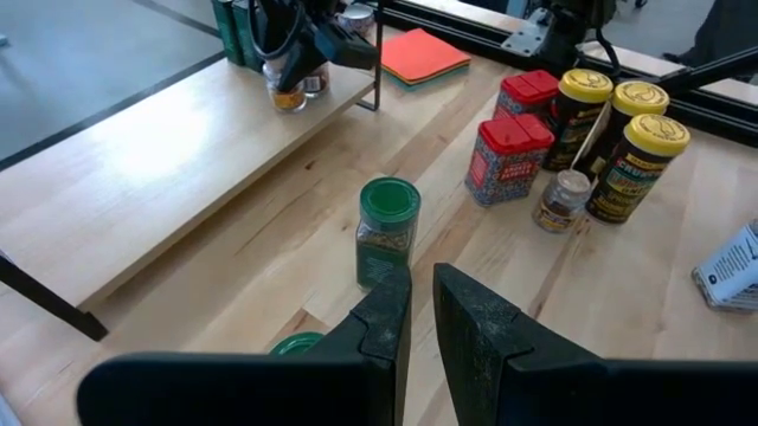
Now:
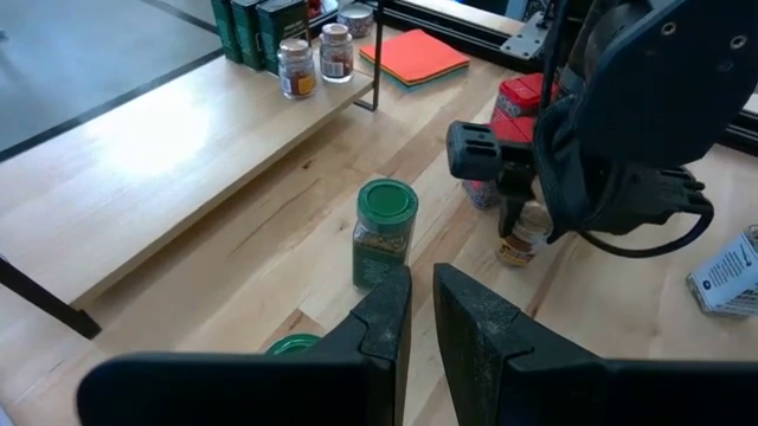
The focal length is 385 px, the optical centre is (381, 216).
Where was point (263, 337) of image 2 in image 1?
[268, 337]
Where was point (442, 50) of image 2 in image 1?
[443, 48]
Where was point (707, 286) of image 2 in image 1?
[713, 281]
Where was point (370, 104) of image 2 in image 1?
[371, 104]
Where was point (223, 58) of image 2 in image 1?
[225, 61]
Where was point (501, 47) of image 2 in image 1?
[502, 45]
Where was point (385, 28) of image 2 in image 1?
[385, 28]
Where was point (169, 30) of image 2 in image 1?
[171, 34]
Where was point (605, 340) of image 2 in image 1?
[611, 336]
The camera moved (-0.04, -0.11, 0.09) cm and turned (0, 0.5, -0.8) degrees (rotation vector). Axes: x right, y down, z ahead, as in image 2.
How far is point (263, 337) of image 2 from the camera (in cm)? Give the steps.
In image 1: (268, 337)
Lens distortion: small
With the camera's turn undone = (268, 337) rotated by (0, -0.5, 0.8) degrees = (263, 336)
Disparity in y = 336 - 337 = -1 px, too small to triangulate
Estimated depth ≈ 31.6 cm
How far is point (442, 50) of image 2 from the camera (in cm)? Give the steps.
In image 1: (443, 48)
Lens distortion: small
With the camera's turn undone = (443, 48) rotated by (0, -0.5, 0.8) degrees = (442, 49)
Disparity in y = 49 - 50 = -1 px, too small to triangulate
Estimated depth ≈ 61.3 cm
